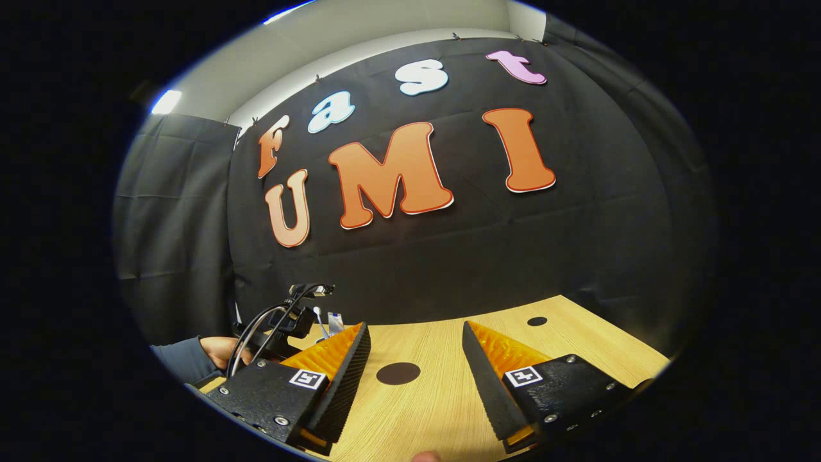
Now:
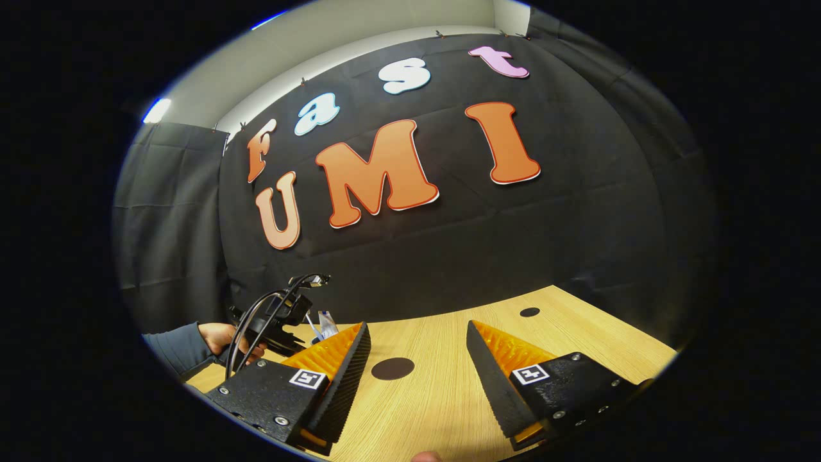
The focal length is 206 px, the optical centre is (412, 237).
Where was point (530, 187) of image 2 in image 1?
[544, 196]
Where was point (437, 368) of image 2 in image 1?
[443, 374]
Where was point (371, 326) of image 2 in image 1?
[374, 328]
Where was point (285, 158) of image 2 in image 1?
[297, 155]
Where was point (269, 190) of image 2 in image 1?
[279, 187]
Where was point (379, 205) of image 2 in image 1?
[392, 208]
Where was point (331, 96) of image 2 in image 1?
[346, 95]
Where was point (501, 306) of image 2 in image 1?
[509, 314]
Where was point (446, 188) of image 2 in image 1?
[460, 194]
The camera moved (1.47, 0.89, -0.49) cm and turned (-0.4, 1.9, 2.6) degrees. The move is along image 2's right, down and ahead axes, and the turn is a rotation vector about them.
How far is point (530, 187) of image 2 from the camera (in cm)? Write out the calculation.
In image 1: (544, 196)
Lens distortion: too large to triangulate
Depth by eye ~ 45.9 cm
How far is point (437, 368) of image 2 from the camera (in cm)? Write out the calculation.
In image 1: (443, 374)
Lens distortion: too large to triangulate
Depth by eye ~ 30.8 cm
